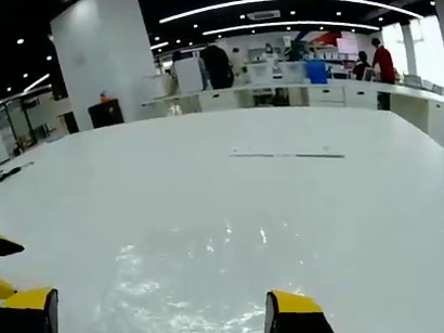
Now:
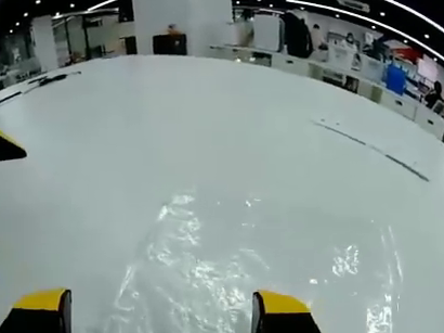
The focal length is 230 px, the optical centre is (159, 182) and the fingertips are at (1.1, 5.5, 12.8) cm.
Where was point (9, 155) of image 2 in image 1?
[13, 250]
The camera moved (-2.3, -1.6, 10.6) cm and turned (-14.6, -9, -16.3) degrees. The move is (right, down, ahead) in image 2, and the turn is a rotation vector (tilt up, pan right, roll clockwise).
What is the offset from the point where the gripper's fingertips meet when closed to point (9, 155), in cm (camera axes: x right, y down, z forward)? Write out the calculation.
Same point in image 1: (13, 250)
Lens distortion: too large to triangulate
Estimated depth: about 18.6 cm
Right of the camera: about -14.5 cm
Down from the camera: about -2.6 cm
Offset = (right, down, depth) - fingertips = (-14.5, -2.6, 18.6) - (1.1, 5.5, 12.8) = (-15.6, -8.1, 5.8) cm
Would the fingertips close on that exact spot? no
